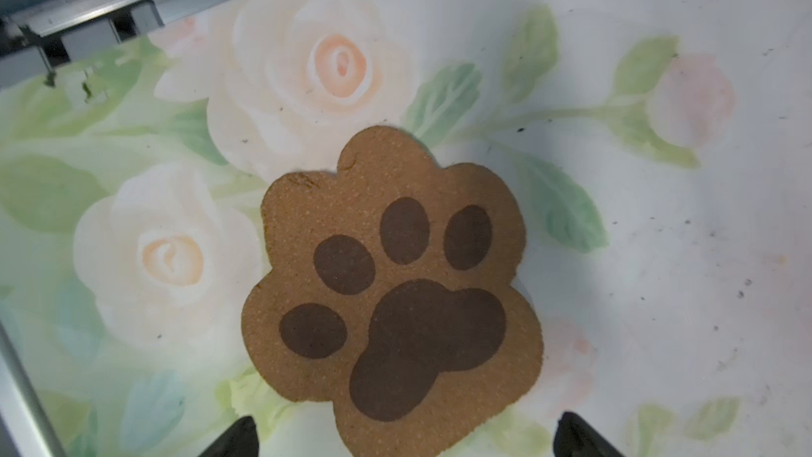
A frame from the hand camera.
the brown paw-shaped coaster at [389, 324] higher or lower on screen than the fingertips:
higher
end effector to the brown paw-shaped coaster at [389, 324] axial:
0.04 meters
